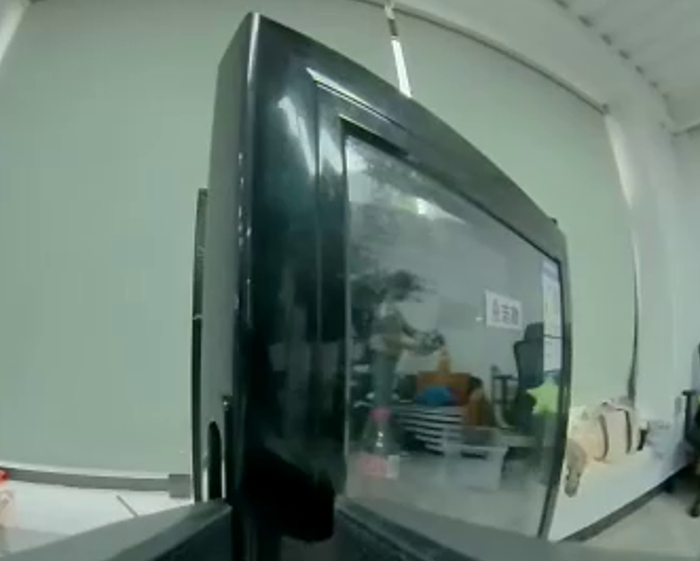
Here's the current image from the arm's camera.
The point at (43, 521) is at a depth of 46.8 cm.
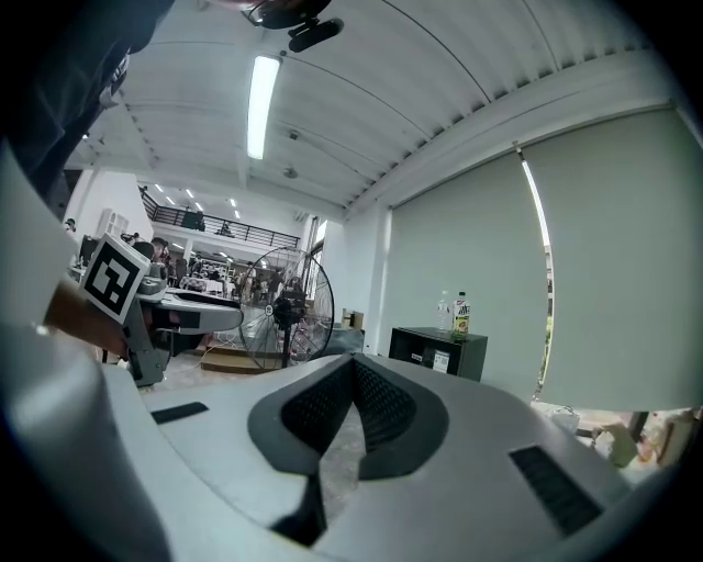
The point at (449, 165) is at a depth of 144.2 cm.
